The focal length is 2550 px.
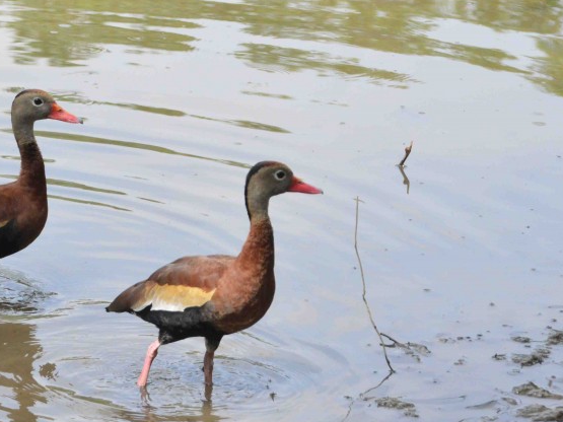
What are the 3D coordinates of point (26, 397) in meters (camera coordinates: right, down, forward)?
(-1.45, 1.06, 14.55)

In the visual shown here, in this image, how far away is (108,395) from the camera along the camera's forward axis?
1459 cm

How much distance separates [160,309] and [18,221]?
2.68m

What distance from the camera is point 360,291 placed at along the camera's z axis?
1722 centimetres

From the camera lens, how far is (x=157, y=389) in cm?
1497

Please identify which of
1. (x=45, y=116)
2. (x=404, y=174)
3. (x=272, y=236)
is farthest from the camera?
(x=404, y=174)

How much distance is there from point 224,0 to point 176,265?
14.7 m

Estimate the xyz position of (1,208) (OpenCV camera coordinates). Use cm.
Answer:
(-187, -2, 1705)

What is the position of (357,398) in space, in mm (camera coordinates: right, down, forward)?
(430, 1058, 14407)

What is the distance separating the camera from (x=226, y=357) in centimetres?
1579

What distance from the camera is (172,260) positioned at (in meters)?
18.2

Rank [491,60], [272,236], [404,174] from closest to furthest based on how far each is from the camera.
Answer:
[272,236], [404,174], [491,60]

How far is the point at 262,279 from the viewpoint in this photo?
14.2m

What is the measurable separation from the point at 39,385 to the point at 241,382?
1193 millimetres

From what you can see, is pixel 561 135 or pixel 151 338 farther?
pixel 561 135

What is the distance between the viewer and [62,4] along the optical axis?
1116 inches

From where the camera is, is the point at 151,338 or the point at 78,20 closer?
the point at 151,338

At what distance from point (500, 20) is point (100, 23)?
4.85 meters

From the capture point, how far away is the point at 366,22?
93.8 ft

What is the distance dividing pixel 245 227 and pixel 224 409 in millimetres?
4769

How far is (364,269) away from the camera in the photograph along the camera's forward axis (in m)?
17.8

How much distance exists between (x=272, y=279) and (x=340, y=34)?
44.2 ft
